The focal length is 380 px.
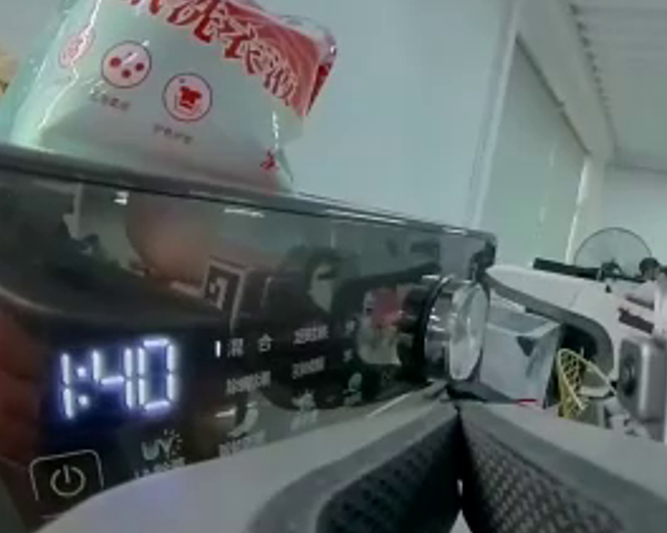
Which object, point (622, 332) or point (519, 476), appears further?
point (622, 332)

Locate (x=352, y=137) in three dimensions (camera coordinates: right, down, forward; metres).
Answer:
(0.046, -0.393, 1.142)

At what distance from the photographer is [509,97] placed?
2131 mm

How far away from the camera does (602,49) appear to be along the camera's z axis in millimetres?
2213

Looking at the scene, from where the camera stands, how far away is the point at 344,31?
1.003 m

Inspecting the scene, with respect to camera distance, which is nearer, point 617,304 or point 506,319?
point 617,304

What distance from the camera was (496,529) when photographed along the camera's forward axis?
83 millimetres

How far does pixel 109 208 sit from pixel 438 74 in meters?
1.518

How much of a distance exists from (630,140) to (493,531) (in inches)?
205.24

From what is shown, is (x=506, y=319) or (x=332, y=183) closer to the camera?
(x=332, y=183)

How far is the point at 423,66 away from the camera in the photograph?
1272mm

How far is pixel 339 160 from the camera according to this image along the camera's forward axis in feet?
3.719

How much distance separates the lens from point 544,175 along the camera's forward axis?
294.0 cm

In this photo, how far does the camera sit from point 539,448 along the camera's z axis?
76 millimetres

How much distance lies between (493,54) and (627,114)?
2.784 m

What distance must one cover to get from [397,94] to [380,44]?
18.7 centimetres

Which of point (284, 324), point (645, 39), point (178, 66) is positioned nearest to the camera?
point (284, 324)

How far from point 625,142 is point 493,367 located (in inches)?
169.50

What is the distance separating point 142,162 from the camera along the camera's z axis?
0.604 feet

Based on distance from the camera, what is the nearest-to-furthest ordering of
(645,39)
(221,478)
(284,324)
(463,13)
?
(221,478)
(284,324)
(463,13)
(645,39)

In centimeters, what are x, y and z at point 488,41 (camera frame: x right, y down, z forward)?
(69.7, -110.5, 155.1)

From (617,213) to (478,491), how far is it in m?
5.103

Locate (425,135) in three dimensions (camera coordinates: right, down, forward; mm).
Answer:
(338, -510, 1387)
